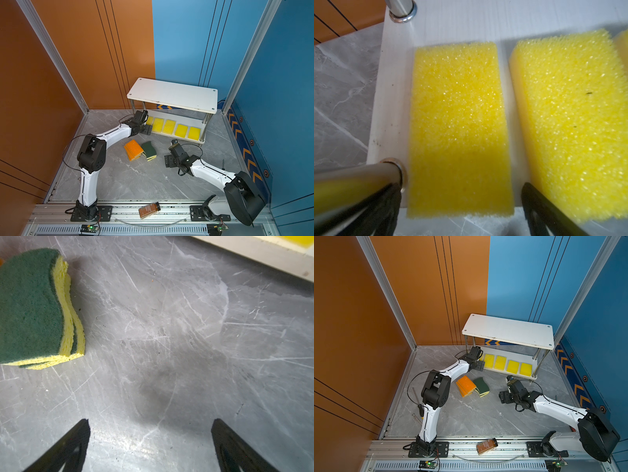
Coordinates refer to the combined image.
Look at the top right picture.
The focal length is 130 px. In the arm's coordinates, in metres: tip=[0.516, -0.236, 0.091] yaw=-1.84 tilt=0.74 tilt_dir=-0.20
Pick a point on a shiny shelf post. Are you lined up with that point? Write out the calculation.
Shiny shelf post: pixel (338, 184)
Where the gripper would land if lowered vertically: (460, 192)
Gap right in the picture ≈ -0.050 m
Gap up in the picture ≈ 0.013 m
Picture right, in the arm's axes = (cos(yaw), sin(yaw)) = (cos(-1.84), sin(-1.84)) = (-0.266, -0.964)
Picture up, in the arm's axes = (-sin(yaw), cos(yaw)) = (0.964, -0.266)
Move = gap right × picture right + gap up × picture up = -0.050 × (-0.266, -0.964) + 0.013 × (0.964, -0.266) = (0.026, 0.045) m
Goal = tip + move = (0.516, -0.236) + (0.026, 0.045) = (0.542, -0.191) m
Distance to move = √(0.026² + 0.045²) = 0.052 m
Lined up (within 0.02 m)? 0.052 ≥ 0.02, so no
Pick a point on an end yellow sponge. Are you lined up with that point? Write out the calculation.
End yellow sponge: pixel (459, 130)
Where the gripper would land if lowered vertically: (460, 192)
Gap right in the picture ≈ 0.001 m
Gap up in the picture ≈ 0.039 m
Picture right, in the arm's axes = (cos(yaw), sin(yaw)) = (cos(-1.84), sin(-1.84)) = (-0.266, -0.964)
Picture up, in the arm's axes = (-sin(yaw), cos(yaw)) = (0.964, -0.266)
Move = gap right × picture right + gap up × picture up = 0.001 × (-0.266, -0.964) + 0.039 × (0.964, -0.266) = (0.037, -0.011) m
Goal = tip + move = (0.516, -0.236) + (0.037, -0.011) = (0.553, -0.247) m
Distance to move = √(0.037² + (-0.011)²) = 0.039 m
Lined up (within 0.02 m)? 0.039 ≥ 0.02, so no
